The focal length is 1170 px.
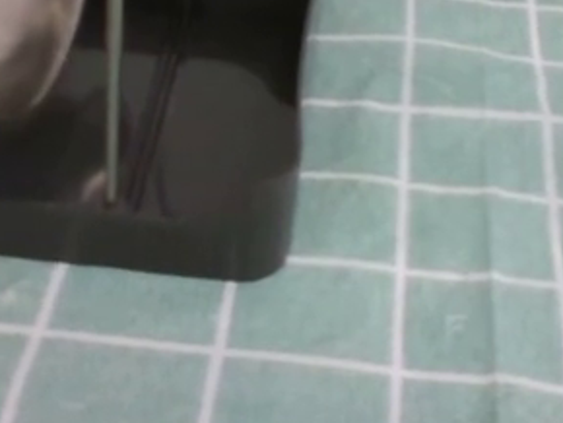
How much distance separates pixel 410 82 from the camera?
1.348 feet

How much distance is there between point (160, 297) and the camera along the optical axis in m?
0.322

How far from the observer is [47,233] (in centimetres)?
32.4

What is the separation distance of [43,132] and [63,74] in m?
0.031

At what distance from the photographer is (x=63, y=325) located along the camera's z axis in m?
0.313

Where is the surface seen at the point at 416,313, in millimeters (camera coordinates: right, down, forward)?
(37, 28, 324)

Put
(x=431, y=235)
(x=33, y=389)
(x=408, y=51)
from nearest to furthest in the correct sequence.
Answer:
(x=33, y=389), (x=431, y=235), (x=408, y=51)

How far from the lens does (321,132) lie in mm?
385

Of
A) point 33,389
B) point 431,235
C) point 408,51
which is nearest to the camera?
point 33,389

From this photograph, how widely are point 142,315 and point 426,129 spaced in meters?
0.126

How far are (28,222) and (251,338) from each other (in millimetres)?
68

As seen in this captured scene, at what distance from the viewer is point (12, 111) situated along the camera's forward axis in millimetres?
335

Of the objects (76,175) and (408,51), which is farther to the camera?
(408,51)

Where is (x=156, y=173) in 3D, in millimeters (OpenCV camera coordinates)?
(-39, -12, 366)

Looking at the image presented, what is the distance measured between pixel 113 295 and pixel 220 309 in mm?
29

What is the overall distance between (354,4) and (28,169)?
150 mm

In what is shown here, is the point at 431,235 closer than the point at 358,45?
Yes

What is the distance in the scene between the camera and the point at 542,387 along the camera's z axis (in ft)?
1.002

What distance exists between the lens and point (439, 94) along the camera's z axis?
406mm

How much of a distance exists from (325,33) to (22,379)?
18.9cm

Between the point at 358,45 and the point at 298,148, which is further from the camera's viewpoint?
the point at 358,45

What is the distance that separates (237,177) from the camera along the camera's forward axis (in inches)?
14.50

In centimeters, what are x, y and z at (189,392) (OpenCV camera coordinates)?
(-2.3, 4.6, 29.7)
